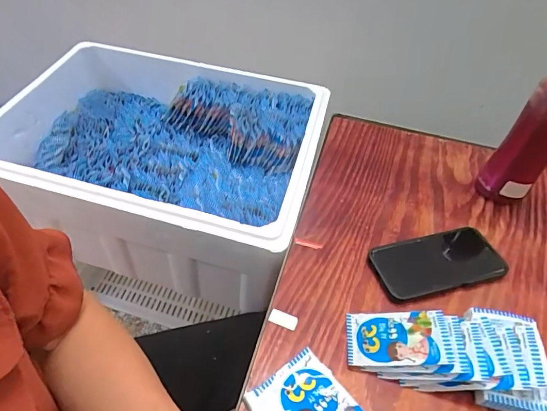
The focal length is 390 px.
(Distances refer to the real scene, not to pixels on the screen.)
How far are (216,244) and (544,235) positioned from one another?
470 mm

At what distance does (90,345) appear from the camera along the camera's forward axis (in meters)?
0.318

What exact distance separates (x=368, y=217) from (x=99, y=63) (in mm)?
687

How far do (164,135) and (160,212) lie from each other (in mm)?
335

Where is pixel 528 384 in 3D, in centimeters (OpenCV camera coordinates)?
(24.4, 17.2, 39.9)

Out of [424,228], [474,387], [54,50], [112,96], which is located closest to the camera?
[474,387]

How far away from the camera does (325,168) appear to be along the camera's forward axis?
64.7 cm

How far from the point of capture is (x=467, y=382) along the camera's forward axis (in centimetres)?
41.0

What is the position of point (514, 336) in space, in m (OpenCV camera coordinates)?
(0.249, 0.137, 0.430)

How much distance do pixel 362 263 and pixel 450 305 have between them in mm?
114

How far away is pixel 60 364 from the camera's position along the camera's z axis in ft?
1.010

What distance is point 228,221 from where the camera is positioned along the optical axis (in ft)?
1.794

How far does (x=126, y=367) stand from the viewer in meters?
0.319

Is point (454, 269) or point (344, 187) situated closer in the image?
point (344, 187)

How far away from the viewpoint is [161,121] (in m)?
0.857

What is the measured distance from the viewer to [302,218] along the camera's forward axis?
0.577 metres

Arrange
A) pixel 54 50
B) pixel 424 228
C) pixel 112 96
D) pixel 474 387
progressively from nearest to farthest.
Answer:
pixel 474 387
pixel 424 228
pixel 54 50
pixel 112 96

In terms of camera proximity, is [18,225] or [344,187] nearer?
[18,225]

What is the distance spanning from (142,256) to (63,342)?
0.326 meters

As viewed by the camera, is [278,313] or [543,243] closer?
[278,313]

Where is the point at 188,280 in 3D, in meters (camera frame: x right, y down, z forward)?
(-0.144, 0.127, 0.649)

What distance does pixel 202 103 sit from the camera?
0.802 metres

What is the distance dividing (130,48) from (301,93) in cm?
38.6
